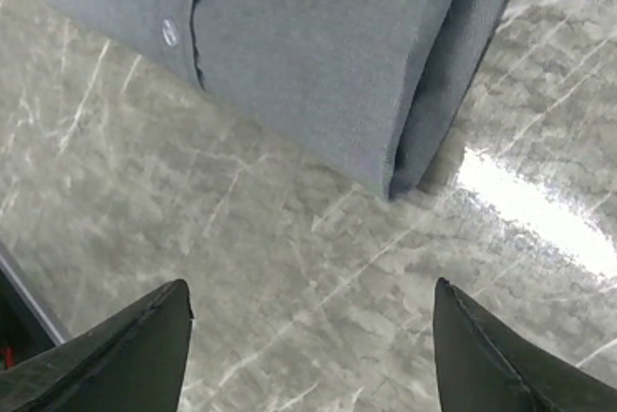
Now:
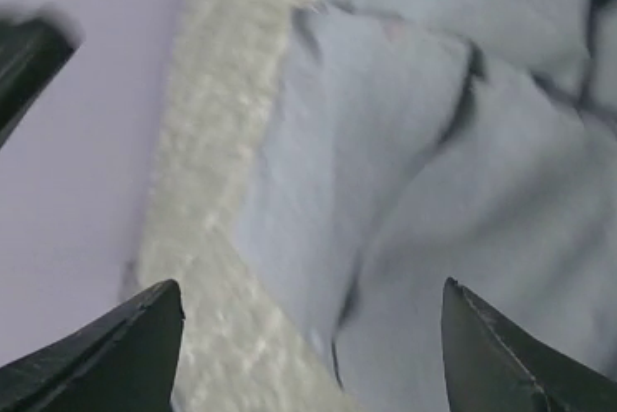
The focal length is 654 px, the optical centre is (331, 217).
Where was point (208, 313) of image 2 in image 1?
[9, 108]
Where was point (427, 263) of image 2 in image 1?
out of view
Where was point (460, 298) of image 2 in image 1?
on the gripper
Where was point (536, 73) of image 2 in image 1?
out of view
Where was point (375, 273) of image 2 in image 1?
out of view
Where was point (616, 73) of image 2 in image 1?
out of view
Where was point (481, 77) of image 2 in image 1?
out of view
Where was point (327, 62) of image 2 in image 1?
out of view
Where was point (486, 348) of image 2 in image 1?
on the gripper
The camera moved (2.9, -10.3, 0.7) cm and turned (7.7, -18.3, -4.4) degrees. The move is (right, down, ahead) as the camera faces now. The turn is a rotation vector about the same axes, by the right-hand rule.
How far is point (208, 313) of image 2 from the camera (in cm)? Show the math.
Match in image 1: (9, 108)
Lens distortion: small
Corrected for the turn = (9, 108) rotated by (-7.7, 18.3, 4.4) degrees = (248, 189)
Shift in y = 189 − 313 = -124 px
Pixels from centre = 189 − 217 = -28 px
Depth = (focal length × move down − pixels from centre × move ahead) ÷ shift = (654 × (-10.3) − (-28) × 0.7) ÷ (-124) = (-6736.2 − (-19.6)) ÷ (-124) = -6716.6 ÷ (-124) = 54.2 cm
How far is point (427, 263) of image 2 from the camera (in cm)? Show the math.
Match in image 1: out of view, so can't triangulate
Estimated depth ≈ 25.2 cm
